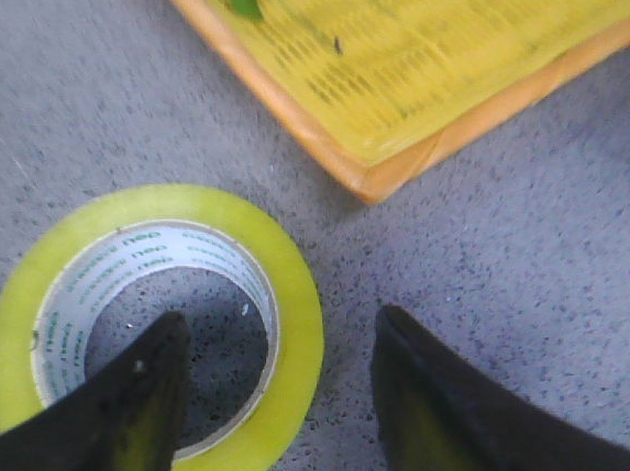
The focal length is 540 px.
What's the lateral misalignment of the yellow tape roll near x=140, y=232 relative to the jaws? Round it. Lining my fingers up with the yellow tape roll near x=140, y=232 takes a sideways move of 5 cm to the left.
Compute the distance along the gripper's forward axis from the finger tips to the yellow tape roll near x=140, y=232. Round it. The forward offset of the yellow tape roll near x=140, y=232 from the gripper's fingertips along the tool axis is 9 cm.
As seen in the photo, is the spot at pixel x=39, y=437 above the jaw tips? No.
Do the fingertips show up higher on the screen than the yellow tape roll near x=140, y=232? No.
